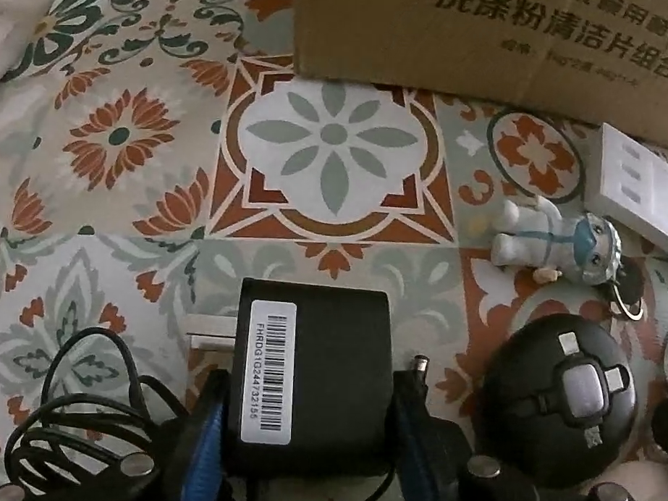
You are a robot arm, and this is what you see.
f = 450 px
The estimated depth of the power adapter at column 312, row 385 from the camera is 11cm.
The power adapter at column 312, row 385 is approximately 4cm in width.
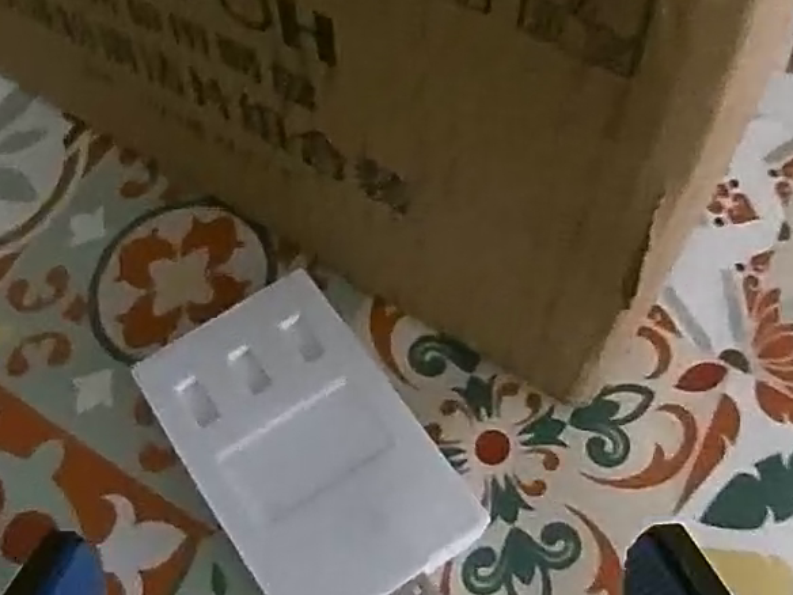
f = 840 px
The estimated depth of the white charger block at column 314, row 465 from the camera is 18cm.
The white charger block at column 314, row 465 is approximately 5cm in width.
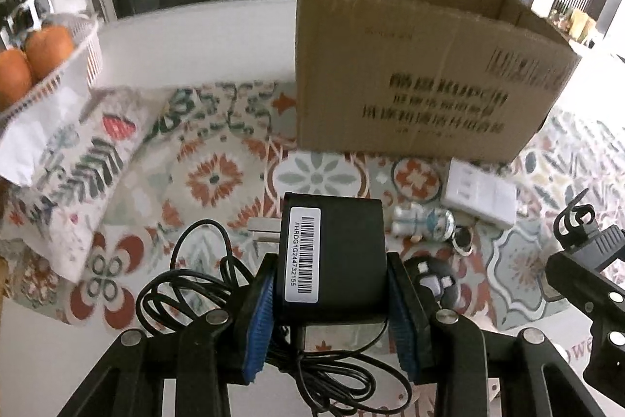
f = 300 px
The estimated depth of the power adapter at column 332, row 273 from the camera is 10cm.
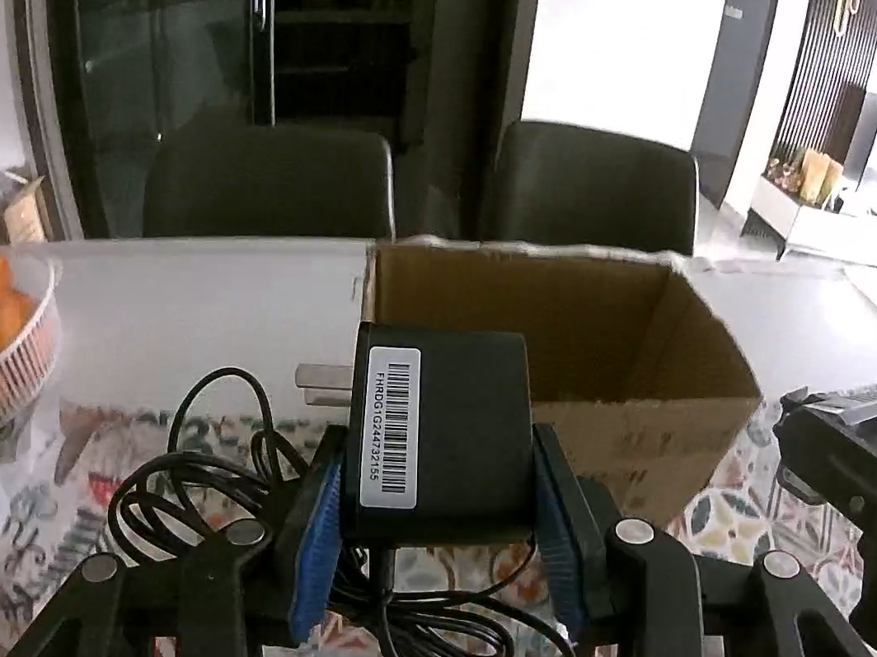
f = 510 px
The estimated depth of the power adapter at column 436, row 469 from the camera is 10cm.
